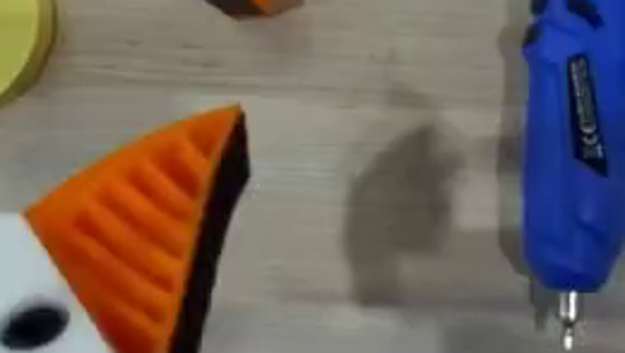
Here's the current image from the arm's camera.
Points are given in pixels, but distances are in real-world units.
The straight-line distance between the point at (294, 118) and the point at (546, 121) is 11.7 centimeters.
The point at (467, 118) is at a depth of 39.2 centimeters.
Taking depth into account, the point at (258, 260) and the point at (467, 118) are 11.3 centimeters apart.
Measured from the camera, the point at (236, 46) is 40.8 centimeters away.
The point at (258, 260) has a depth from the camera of 40.6 centimeters.
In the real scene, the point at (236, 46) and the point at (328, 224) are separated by 9.2 centimeters, point to point.
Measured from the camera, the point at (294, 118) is 40.4 centimeters away.
